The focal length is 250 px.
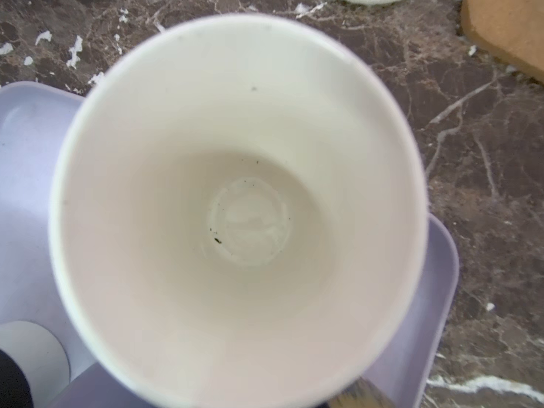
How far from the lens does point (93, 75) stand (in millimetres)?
154

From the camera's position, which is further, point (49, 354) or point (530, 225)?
point (530, 225)

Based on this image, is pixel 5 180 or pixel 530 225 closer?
pixel 5 180

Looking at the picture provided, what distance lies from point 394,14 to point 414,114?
62 millimetres

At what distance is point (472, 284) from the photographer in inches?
6.86

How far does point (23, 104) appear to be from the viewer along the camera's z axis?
145 mm

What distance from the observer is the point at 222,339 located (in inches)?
2.74

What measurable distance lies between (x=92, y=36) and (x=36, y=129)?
0.07 meters

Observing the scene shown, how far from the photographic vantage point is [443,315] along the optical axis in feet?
0.52

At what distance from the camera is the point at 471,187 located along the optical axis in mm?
172

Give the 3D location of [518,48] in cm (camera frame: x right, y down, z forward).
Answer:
(14.7, -8.8, 16.5)

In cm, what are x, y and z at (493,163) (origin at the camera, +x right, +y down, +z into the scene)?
(13.8, -2.4, 17.3)

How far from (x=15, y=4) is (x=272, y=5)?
0.579 feet

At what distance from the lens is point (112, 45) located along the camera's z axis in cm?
15.5

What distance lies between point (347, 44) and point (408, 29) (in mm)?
39

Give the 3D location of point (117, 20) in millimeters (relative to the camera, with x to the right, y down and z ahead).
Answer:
(-105, -116, 154)

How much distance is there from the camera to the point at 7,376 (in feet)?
0.39

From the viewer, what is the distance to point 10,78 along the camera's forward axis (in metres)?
0.15

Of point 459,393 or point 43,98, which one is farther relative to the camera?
point 459,393

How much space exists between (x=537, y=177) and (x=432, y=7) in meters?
0.12

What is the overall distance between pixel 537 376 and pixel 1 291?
35.3cm
